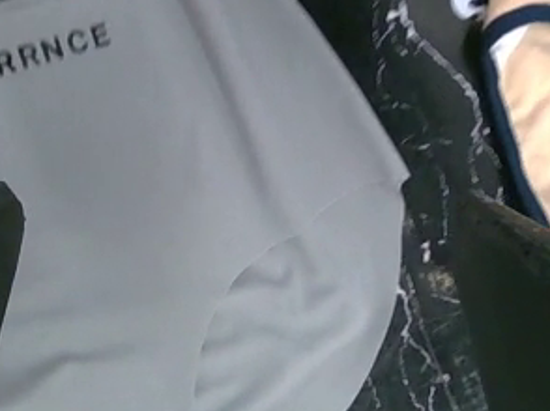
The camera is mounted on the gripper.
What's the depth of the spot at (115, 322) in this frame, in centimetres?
26 cm.

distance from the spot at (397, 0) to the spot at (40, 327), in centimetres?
18 cm.

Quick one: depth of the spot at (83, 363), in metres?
0.26 m.

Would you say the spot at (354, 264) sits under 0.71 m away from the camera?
Yes.

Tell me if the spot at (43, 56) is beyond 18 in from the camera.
No.

